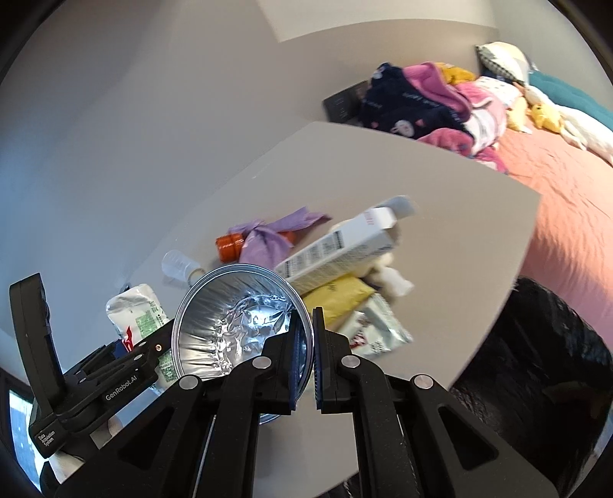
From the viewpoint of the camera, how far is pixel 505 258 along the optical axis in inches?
7.05

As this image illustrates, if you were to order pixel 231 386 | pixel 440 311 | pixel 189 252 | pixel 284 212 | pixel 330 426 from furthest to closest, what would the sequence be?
1. pixel 189 252
2. pixel 284 212
3. pixel 440 311
4. pixel 330 426
5. pixel 231 386

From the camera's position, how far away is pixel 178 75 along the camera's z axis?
0.919 feet

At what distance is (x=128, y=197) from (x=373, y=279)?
451 millimetres

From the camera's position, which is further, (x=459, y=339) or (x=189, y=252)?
(x=189, y=252)

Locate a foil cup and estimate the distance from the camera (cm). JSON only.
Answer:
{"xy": [238, 326], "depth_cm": 13.9}

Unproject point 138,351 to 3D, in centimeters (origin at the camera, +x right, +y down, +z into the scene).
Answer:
(-11.7, 6.5, 12.2)

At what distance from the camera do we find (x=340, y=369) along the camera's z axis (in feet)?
0.25

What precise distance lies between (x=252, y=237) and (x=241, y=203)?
0.13 meters

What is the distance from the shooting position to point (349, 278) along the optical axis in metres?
0.21

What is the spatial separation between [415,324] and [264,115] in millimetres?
476

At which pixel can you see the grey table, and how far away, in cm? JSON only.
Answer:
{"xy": [440, 238], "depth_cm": 22.3}

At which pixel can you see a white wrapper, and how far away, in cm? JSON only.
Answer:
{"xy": [376, 329], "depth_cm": 17.9}

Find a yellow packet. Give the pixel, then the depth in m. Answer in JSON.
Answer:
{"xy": [340, 295], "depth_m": 0.202}

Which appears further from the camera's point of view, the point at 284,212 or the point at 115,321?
the point at 284,212

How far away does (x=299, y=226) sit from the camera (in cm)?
25.7

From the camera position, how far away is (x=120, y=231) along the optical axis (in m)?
0.37

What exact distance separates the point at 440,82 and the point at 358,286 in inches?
19.12

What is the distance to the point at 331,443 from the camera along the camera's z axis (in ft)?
0.49

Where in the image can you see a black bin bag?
[536, 363]

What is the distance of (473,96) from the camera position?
18.04 inches

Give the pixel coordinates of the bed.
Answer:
(566, 199)

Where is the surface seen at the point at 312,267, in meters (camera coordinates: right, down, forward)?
(0.005, 0.008, 0.198)
